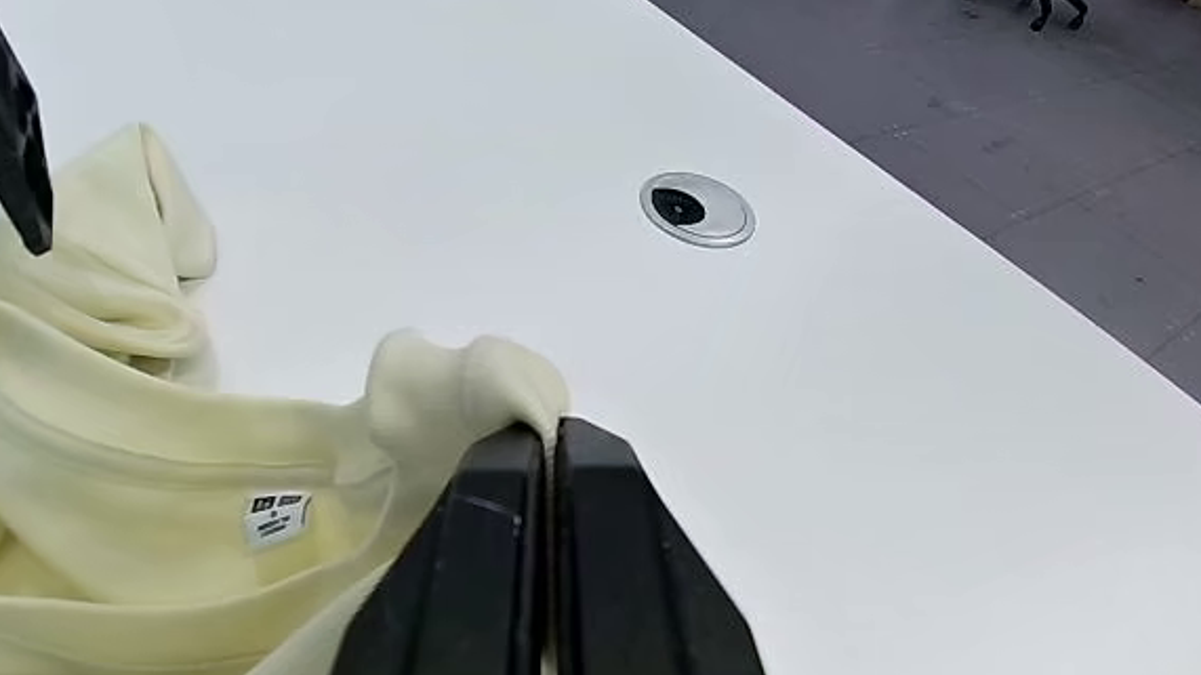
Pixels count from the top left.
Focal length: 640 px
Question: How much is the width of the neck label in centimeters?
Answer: Best guess: 1.6 cm.

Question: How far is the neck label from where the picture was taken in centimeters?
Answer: The camera is 17.5 cm from the neck label.

